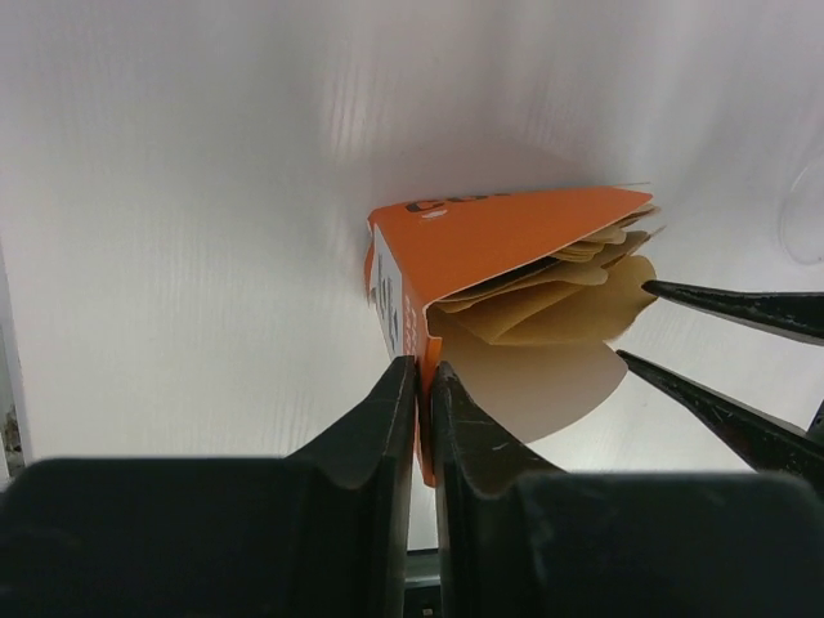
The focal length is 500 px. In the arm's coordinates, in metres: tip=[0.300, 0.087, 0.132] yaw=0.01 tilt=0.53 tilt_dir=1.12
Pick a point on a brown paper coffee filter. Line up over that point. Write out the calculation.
Brown paper coffee filter: at (599, 312)
Spot straight below the gripper: (371, 272)
Error right in the image ≈ 0.083 m
Error up in the image ≈ -0.005 m
Image right, in the arm's axes = (cos(yaw), sin(yaw)) = (cos(0.01), sin(0.01)) = (1.000, 0.010)
Image up, in the arm's axes = (-sin(yaw), cos(yaw)) = (-0.010, 1.000)
Move = error right × image right + error up × image up = 0.083 × (1.000, 0.010) + (-0.005) × (-0.010, 1.000) = (0.083, -0.004) m
Target = tip + move = (0.300, 0.087) + (0.083, -0.004) = (0.383, 0.083) m
Length of the move = √(0.083² + (-0.004)²) = 0.083 m
Lined up to begin with (within 0.02 m)? 0.083 ≥ 0.02, so no
